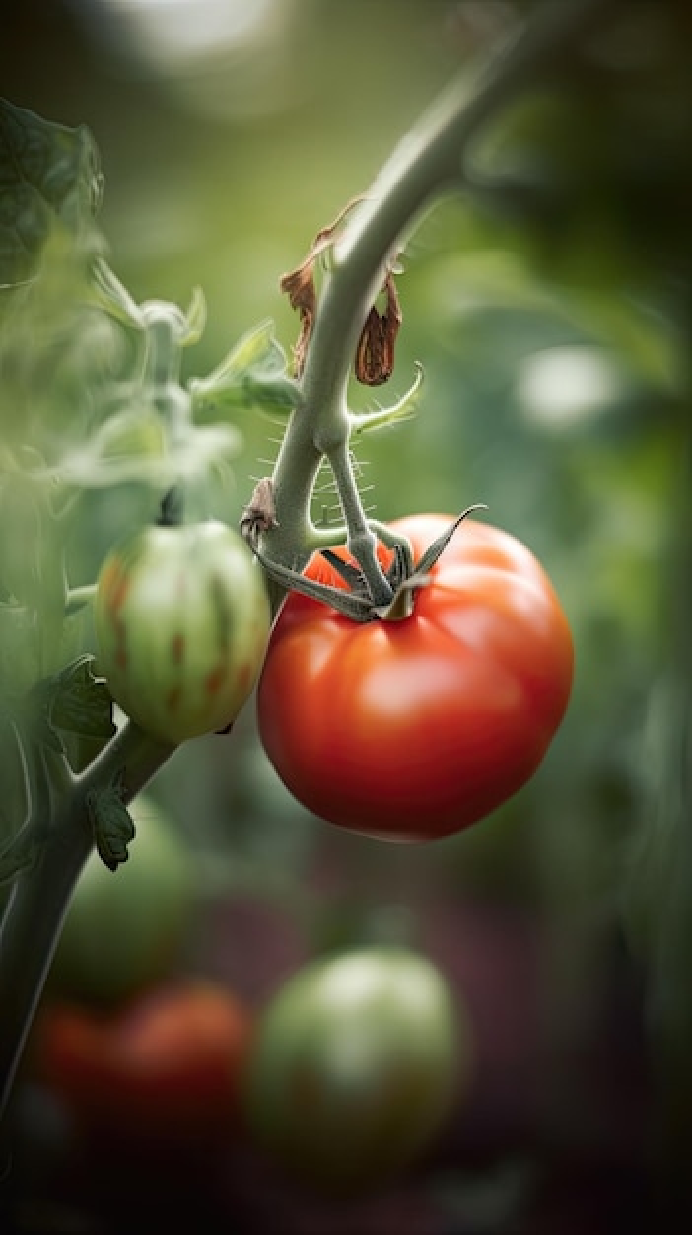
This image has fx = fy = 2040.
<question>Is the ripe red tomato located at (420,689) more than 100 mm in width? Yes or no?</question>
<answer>No.</answer>
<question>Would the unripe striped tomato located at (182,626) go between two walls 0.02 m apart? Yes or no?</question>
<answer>No.</answer>
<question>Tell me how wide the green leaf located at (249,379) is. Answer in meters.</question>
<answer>Just about 0.014 m.</answer>
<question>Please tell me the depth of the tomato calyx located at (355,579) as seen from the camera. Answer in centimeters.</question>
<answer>46.2 cm, roughly.</answer>
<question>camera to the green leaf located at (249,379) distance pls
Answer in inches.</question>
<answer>About 16.3 in from the camera.</answer>
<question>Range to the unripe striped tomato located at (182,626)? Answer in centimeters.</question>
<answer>Close to 40.6 cm.</answer>
